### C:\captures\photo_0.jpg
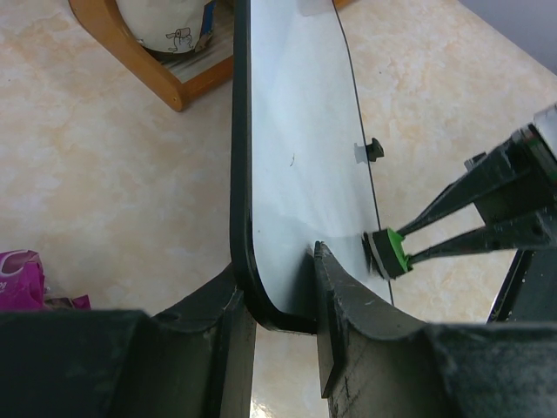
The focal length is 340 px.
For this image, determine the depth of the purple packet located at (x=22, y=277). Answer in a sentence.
The distance between the camera and the purple packet located at (x=22, y=277) comes out to 224 millimetres.
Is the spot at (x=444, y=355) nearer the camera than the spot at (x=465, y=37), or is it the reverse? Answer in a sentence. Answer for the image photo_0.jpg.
Comparing how far the spot at (x=444, y=355) and the spot at (x=465, y=37) are from the camera, the nearer is the spot at (x=444, y=355).
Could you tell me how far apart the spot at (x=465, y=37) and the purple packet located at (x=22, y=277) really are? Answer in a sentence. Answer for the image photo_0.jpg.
A string stretched from the spot at (x=465, y=37) to the purple packet located at (x=22, y=277) would measure 749 millimetres.
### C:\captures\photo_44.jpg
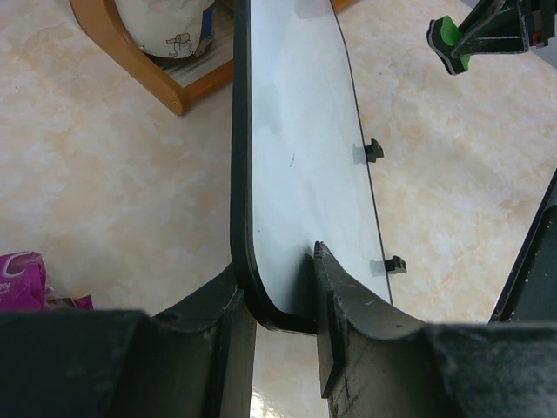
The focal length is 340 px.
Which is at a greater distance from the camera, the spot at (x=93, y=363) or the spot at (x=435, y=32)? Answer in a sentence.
When the spot at (x=93, y=363) and the spot at (x=435, y=32) are compared by camera distance, the farther is the spot at (x=435, y=32).
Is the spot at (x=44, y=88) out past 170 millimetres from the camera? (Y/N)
Y.
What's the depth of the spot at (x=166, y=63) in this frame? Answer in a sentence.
The spot at (x=166, y=63) has a depth from the camera of 412 millimetres.
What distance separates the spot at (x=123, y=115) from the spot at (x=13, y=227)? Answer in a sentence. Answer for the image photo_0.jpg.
The real-world distance between the spot at (x=123, y=115) and the spot at (x=13, y=227) is approximately 158 millimetres.
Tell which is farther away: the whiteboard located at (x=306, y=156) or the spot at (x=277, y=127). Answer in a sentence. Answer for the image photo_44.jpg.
From the camera's viewpoint, the farther of the whiteboard located at (x=306, y=156) and the spot at (x=277, y=127) is the whiteboard located at (x=306, y=156).
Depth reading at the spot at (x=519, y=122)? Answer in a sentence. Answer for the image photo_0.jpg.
The spot at (x=519, y=122) lies at roughly 563 millimetres from the camera.
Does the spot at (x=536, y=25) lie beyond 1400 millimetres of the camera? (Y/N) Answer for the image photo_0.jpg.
N.
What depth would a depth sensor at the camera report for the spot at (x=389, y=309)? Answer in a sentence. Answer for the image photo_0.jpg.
The scene depth at the spot at (x=389, y=309) is 80 millimetres.
